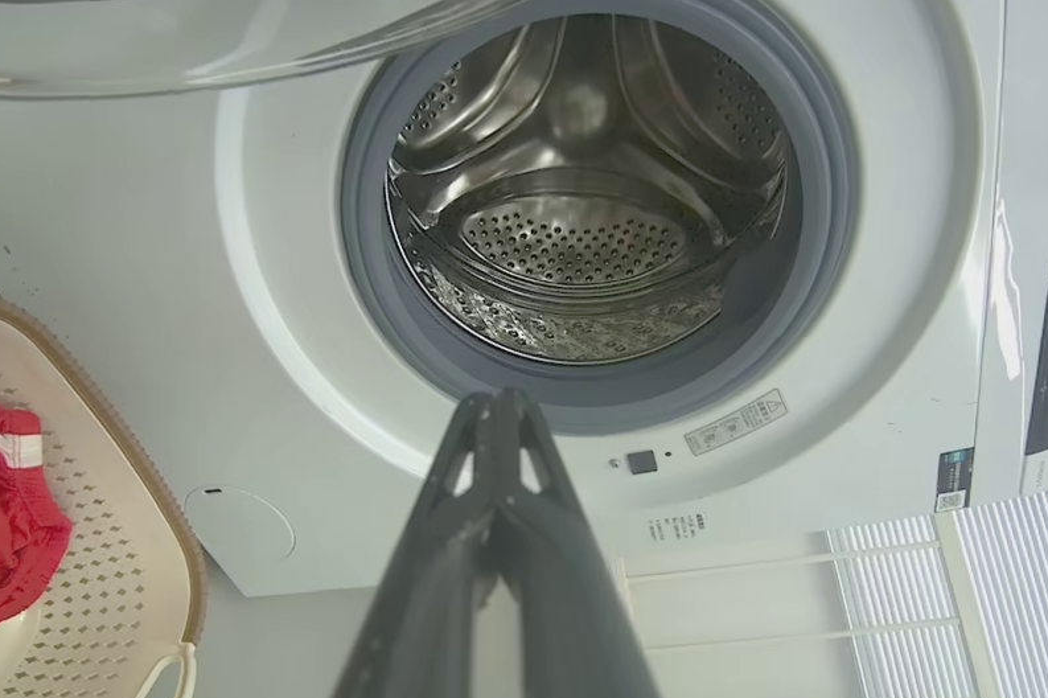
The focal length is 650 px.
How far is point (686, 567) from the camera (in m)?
1.91
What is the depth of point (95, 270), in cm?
49.0
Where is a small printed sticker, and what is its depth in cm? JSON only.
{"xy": [761, 411], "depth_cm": 51.8}
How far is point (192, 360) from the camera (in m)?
0.53
